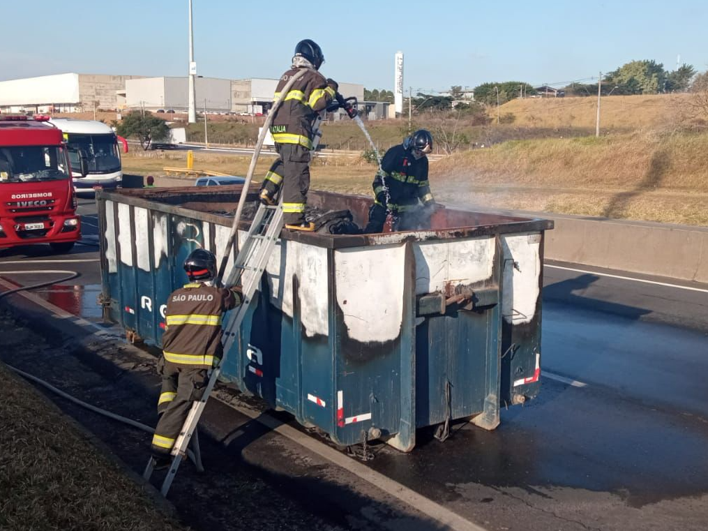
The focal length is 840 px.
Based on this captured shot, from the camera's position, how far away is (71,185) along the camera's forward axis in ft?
59.5

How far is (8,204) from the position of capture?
17.3 m

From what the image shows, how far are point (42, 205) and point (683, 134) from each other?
21710 mm

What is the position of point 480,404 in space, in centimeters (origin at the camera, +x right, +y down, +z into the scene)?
(105, 114, 687)

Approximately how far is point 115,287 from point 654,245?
31.8 feet

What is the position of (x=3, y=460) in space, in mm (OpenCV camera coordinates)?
(-2134, 1191, 5326)

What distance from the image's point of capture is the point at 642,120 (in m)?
51.0

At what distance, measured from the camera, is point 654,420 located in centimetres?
729

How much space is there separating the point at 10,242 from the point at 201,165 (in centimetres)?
2927

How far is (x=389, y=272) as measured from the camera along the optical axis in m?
6.09

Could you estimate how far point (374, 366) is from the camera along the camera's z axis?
616cm

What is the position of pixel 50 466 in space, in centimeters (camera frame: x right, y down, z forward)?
(-187, 125, 539)

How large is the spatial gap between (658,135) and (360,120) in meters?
24.5

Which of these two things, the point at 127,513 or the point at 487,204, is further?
the point at 487,204

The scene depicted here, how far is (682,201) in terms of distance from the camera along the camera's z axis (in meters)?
21.6

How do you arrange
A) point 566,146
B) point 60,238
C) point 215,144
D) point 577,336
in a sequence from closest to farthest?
point 577,336
point 60,238
point 566,146
point 215,144

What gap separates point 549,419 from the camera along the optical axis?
7393 mm

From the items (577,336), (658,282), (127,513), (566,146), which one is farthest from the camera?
(566,146)

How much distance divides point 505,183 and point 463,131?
791 inches

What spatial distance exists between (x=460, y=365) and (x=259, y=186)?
4772mm

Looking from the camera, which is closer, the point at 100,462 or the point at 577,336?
the point at 100,462

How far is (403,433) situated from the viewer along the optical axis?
6397mm

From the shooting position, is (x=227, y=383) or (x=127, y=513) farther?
(x=227, y=383)
